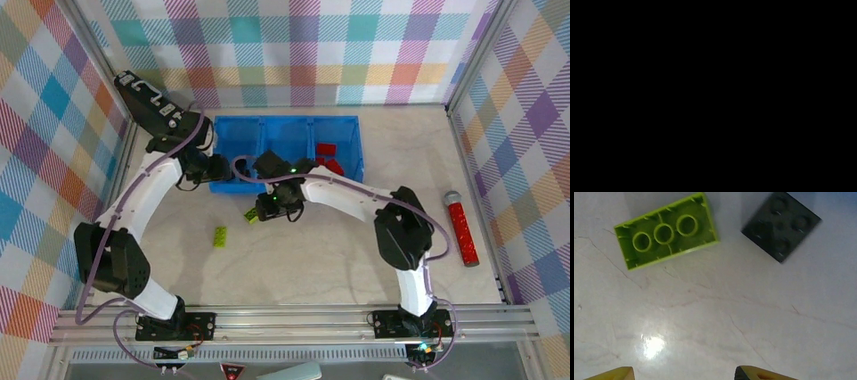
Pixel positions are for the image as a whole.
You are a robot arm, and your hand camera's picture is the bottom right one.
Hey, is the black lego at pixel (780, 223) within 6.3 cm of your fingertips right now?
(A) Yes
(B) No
B
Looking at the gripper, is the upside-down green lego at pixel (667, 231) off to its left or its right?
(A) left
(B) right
A
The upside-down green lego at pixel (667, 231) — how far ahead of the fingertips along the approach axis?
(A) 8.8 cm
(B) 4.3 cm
A
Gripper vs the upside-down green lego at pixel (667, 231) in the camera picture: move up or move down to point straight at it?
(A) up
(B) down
A
